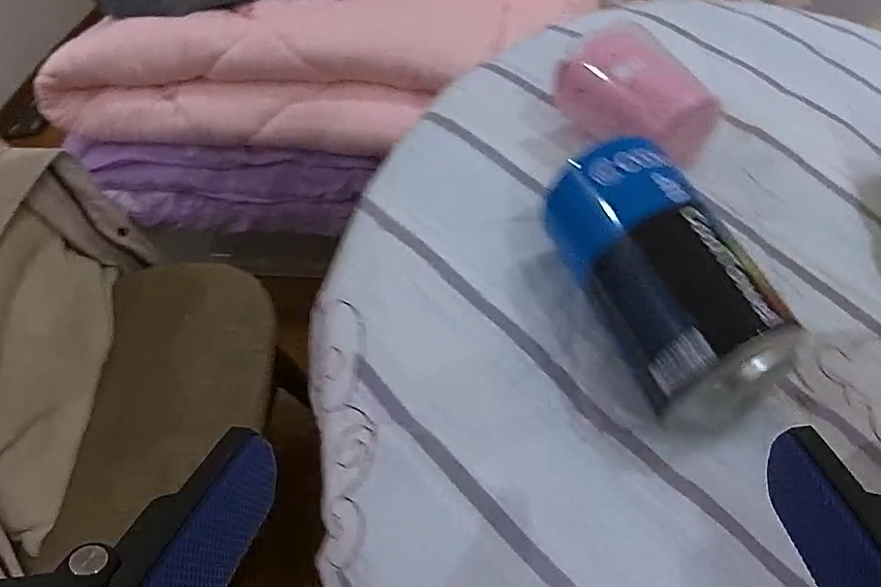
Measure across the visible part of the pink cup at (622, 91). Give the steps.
Physical span ~ 8.5 cm
Edge pixels: (576, 48), (695, 158)
Span in the image = sqrt((695 - 576)**2 + (158 - 48)**2) = 162 px
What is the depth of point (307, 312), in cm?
113.3
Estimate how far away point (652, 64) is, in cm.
28.3
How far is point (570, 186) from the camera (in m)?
0.240
